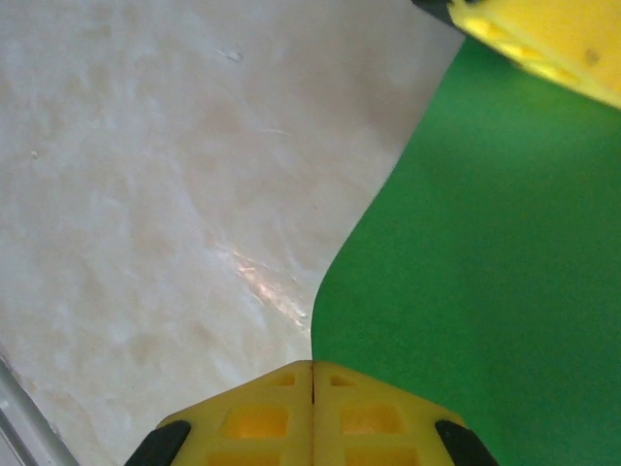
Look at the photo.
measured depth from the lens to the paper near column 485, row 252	101 mm
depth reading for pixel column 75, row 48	163 mm
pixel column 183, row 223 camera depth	144 mm
